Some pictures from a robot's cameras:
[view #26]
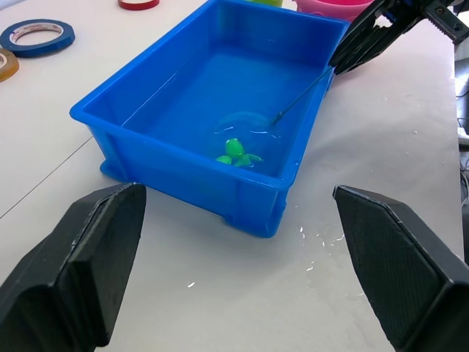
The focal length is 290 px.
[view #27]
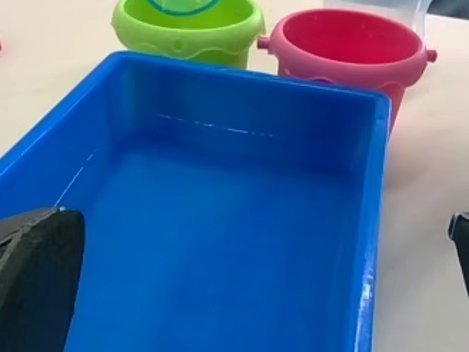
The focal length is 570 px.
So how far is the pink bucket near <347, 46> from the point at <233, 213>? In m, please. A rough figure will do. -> roughly 0.20 m
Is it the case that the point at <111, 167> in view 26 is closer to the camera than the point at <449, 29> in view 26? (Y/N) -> N
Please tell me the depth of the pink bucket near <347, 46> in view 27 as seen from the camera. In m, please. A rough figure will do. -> About 0.48 m.
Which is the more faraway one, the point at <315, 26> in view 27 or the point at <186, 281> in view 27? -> The more distant is the point at <315, 26> in view 27.
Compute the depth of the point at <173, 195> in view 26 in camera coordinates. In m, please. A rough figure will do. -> About 0.26 m.
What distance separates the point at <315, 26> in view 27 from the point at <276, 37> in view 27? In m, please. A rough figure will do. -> About 0.07 m, straight-line.
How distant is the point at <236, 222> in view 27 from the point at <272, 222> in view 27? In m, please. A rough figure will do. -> ~0.02 m
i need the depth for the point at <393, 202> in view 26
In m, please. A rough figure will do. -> Approximately 0.07 m.
